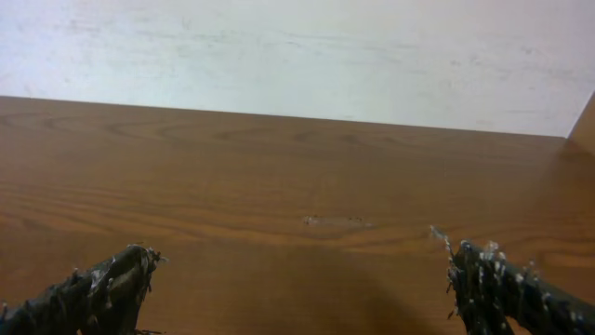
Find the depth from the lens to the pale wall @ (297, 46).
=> That's 546 millimetres.
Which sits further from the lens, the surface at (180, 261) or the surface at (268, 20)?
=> The more distant is the surface at (268, 20).
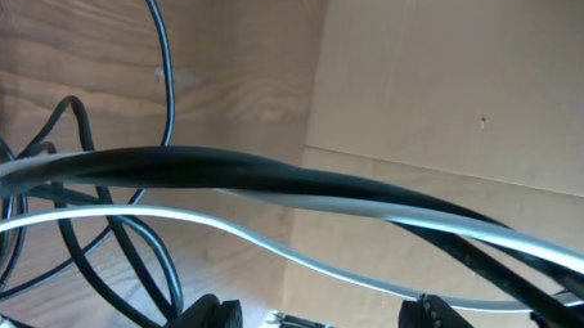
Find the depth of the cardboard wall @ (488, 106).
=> That's 807 millimetres.
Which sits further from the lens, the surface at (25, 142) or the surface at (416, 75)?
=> The more distant is the surface at (416, 75).
